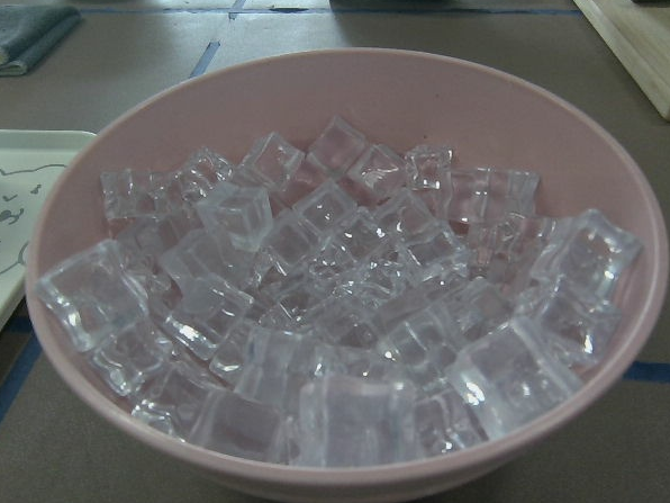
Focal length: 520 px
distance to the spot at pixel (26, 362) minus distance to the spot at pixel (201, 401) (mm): 103
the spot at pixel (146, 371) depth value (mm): 148
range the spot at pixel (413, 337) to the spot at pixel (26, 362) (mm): 187
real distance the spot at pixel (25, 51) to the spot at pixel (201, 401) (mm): 455
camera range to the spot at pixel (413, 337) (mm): 175
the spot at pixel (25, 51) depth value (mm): 463
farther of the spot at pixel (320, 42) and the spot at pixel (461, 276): spot at pixel (320, 42)
